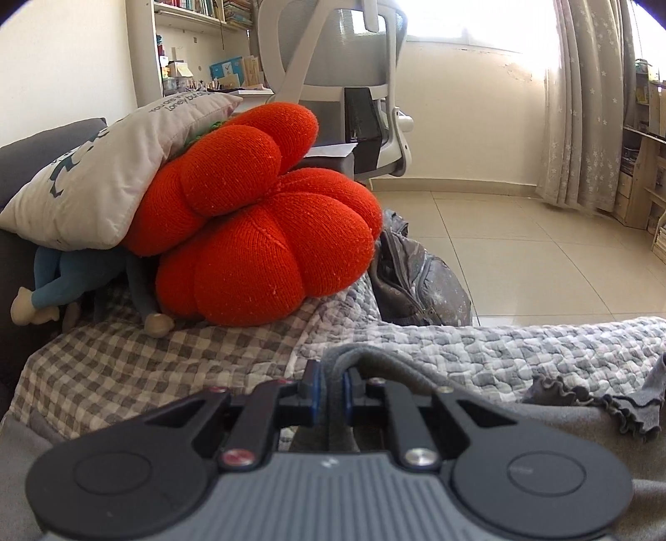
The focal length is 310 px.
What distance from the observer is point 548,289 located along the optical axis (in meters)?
1.000

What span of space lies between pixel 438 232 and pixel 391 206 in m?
0.441

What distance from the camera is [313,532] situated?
0.040 m

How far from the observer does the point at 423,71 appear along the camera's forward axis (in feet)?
5.098

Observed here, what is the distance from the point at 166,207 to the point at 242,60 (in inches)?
64.75

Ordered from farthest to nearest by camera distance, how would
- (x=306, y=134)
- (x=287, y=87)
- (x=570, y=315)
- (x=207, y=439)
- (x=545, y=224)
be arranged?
(x=545, y=224) > (x=570, y=315) > (x=287, y=87) > (x=306, y=134) > (x=207, y=439)

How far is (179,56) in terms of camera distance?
1.101 metres

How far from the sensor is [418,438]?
6.6 cm

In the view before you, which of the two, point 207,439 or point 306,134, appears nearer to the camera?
point 207,439

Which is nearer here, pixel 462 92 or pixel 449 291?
pixel 449 291

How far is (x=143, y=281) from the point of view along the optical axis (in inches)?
17.66

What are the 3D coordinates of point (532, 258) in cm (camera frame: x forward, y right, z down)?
(118.6, 92.2, -15.6)

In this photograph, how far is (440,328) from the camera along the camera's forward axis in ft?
1.156

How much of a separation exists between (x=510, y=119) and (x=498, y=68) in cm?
37.1

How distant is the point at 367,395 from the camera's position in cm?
10.2

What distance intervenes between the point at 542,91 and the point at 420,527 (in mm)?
2416

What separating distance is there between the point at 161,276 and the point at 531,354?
46.9 centimetres

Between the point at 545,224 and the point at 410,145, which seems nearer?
the point at 545,224

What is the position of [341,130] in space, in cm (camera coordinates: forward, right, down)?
(77.4, 3.5, -44.7)

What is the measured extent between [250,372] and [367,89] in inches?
32.38

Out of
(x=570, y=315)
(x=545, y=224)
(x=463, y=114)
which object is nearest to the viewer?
(x=570, y=315)

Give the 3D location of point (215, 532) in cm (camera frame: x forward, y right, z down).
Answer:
(3.8, -1.9, 4.0)

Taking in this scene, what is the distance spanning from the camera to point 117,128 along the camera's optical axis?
0.333m
